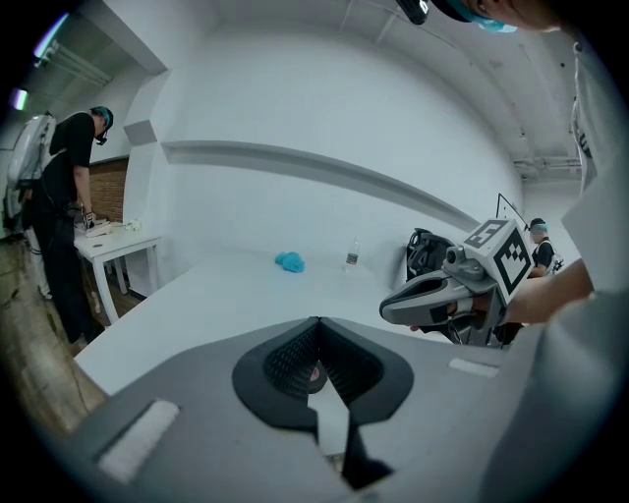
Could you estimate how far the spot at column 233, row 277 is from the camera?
~0.566 metres

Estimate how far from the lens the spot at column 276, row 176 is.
~1.000 metres

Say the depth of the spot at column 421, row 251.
~0.575 metres

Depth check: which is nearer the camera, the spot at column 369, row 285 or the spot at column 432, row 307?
the spot at column 432, row 307

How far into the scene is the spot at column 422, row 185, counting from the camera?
~1.008 metres

